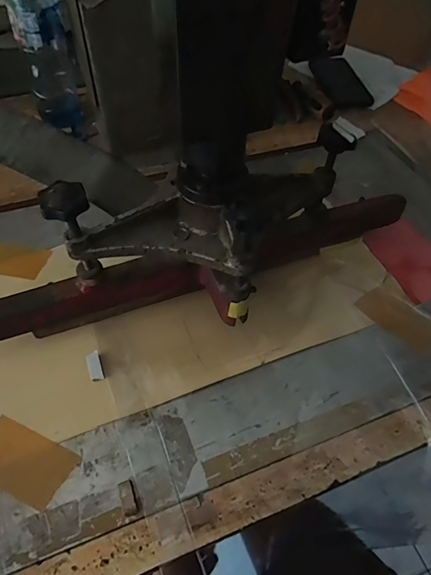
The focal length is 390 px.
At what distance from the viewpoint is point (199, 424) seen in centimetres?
35.3

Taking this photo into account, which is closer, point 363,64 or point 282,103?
point 282,103

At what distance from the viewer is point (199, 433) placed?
34.9 cm

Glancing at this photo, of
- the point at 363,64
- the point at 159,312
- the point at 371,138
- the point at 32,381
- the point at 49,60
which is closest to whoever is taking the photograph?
the point at 32,381

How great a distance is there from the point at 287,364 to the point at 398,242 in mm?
232

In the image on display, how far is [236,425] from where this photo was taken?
1.161 ft

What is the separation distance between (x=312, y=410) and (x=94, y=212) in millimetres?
272

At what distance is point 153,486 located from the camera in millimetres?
321

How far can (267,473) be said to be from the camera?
334 mm

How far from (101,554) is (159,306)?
224mm

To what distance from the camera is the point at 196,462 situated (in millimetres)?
334

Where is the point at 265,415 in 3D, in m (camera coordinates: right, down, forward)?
(0.046, 0.118, 0.360)

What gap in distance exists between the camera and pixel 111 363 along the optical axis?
38.1 centimetres

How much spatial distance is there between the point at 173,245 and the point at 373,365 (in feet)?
0.772

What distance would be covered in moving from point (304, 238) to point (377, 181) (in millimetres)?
220

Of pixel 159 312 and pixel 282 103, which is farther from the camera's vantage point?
pixel 282 103

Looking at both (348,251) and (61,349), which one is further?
(348,251)

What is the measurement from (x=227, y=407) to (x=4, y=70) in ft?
2.474

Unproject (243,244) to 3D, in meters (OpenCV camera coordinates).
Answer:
(0.021, -0.033, 0.301)

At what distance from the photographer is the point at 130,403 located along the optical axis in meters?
0.362

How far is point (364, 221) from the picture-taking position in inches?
19.07

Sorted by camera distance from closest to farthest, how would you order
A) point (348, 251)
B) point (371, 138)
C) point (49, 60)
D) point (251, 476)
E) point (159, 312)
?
point (251, 476)
point (159, 312)
point (348, 251)
point (49, 60)
point (371, 138)

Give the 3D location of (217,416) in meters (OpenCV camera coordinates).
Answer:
(0.002, 0.118, 0.358)
